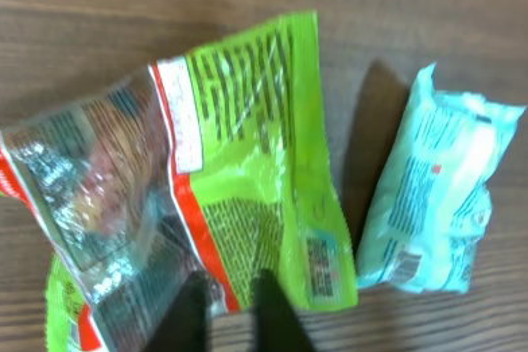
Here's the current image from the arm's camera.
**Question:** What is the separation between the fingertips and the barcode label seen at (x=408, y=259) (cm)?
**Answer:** 16.4

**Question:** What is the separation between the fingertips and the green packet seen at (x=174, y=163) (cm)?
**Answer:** 8.9

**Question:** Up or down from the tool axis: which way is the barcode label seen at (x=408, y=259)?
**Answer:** down

